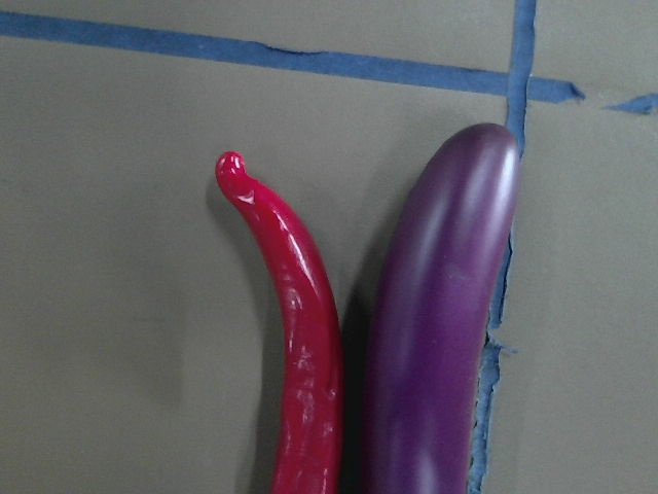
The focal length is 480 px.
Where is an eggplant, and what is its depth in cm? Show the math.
Pixel: (437, 282)
Edge pixels: (376, 299), (487, 318)
Size in pixels = sqrt((487 - 376)^2 + (318 - 299)^2) = 113 px
Physical size: about 3.9 cm
Distance from the camera = focal length * physical size / size in pixels = 480 * 3.9 / 113 = 16.6 cm
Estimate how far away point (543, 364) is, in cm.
20.4
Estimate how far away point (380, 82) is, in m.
0.20
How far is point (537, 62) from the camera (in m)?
0.20
